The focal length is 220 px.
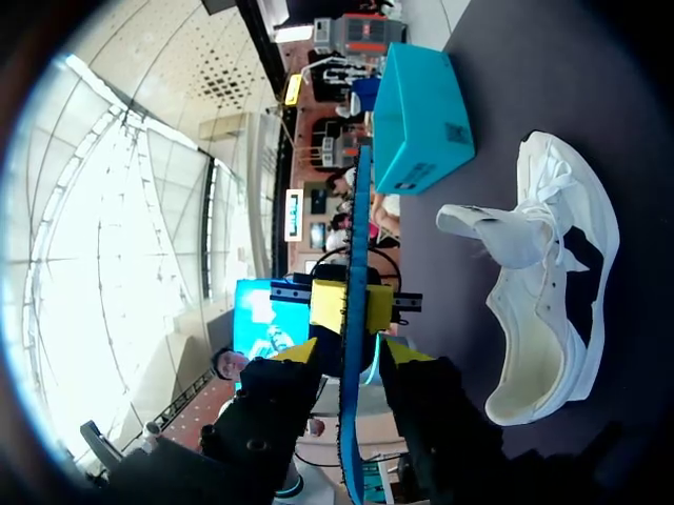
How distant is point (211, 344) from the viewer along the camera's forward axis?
4584mm

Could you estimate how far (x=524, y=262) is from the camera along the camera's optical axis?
4.25 inches

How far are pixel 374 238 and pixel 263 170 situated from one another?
4504 mm

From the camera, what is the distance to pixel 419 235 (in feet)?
2.234

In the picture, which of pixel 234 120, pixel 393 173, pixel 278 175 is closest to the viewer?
pixel 393 173

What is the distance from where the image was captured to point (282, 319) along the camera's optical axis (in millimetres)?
1491

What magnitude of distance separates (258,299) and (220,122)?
19.352ft

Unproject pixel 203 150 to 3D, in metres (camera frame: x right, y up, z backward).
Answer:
(-4.097, 2.991, -4.613)

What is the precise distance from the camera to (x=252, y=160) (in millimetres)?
5150

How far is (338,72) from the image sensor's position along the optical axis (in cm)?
375.7

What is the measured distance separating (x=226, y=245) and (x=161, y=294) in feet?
7.742

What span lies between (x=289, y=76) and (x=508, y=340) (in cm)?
730.3

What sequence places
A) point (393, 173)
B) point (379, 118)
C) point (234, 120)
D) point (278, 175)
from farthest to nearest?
point (278, 175)
point (234, 120)
point (379, 118)
point (393, 173)

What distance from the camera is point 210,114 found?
4.281 metres

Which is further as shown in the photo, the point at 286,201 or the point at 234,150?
the point at 286,201

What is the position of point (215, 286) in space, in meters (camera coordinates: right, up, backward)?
(-3.732, -0.766, -5.234)

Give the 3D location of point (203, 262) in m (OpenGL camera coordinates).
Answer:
(-3.823, -0.096, -4.830)

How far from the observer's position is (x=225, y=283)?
542.8cm

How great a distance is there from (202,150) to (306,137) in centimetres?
313.2

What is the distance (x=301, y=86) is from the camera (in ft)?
15.323

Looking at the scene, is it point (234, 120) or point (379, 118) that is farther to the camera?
point (234, 120)

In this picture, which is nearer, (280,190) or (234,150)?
(234,150)

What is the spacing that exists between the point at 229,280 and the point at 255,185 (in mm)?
2683
